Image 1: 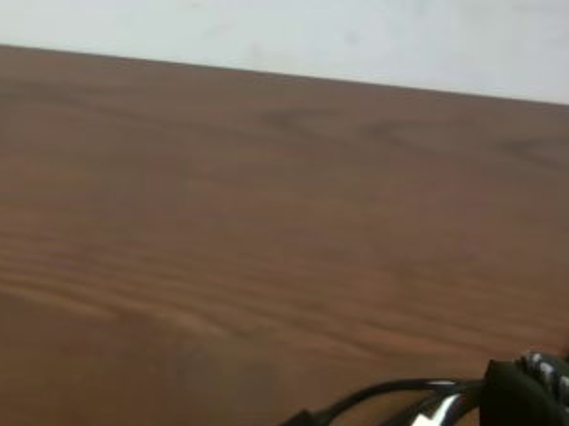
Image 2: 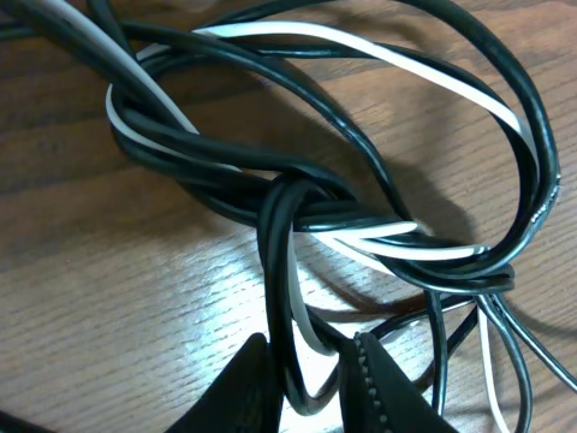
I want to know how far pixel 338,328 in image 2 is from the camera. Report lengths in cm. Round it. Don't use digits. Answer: Fourteen centimetres
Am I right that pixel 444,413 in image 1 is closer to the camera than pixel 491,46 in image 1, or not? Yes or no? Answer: Yes
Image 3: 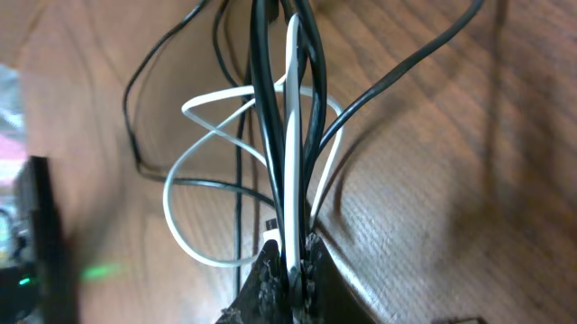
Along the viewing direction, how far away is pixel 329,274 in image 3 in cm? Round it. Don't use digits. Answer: Seven centimetres
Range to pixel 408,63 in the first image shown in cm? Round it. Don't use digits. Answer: Fifty-nine centimetres
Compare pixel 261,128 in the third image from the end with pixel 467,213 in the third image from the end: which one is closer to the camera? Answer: Pixel 467,213 in the third image from the end
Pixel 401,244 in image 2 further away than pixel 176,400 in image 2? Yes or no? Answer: No
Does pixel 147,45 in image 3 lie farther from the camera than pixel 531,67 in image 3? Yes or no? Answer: Yes
